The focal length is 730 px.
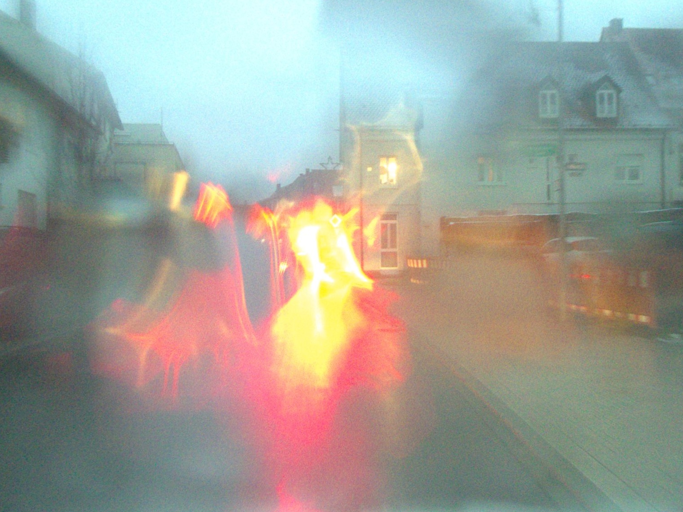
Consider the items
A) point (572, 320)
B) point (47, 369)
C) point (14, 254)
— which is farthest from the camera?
point (572, 320)

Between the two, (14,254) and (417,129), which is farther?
(417,129)

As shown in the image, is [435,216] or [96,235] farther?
[96,235]

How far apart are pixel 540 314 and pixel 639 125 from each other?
22.4 metres

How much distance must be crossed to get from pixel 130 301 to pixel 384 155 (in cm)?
1651

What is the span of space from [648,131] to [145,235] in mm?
51257

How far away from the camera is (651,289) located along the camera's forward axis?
1182 centimetres

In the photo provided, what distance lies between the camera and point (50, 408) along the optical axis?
7110mm

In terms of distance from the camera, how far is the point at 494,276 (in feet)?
61.8

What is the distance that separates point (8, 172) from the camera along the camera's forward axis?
25223 mm

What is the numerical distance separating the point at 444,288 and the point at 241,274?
33.3 meters

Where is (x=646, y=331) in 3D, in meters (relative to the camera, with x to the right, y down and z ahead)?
(4.96, 1.17, 11.76)

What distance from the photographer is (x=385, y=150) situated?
35.1 meters

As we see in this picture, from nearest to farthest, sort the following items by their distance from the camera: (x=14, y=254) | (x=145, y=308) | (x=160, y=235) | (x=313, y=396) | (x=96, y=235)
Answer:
(x=313, y=396), (x=14, y=254), (x=145, y=308), (x=96, y=235), (x=160, y=235)

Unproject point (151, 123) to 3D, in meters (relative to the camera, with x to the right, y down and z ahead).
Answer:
(-19.49, -12.96, 75.74)

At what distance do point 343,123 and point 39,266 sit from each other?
102 feet

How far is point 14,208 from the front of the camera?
84.3ft

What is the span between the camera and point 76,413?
23.2 feet

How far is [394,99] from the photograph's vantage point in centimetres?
3627

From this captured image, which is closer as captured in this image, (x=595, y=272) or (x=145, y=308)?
(x=595, y=272)

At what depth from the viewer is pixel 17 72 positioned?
24.4 meters

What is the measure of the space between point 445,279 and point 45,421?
17424mm

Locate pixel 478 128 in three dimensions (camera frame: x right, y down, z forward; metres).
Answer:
(6.63, -5.86, 35.02)
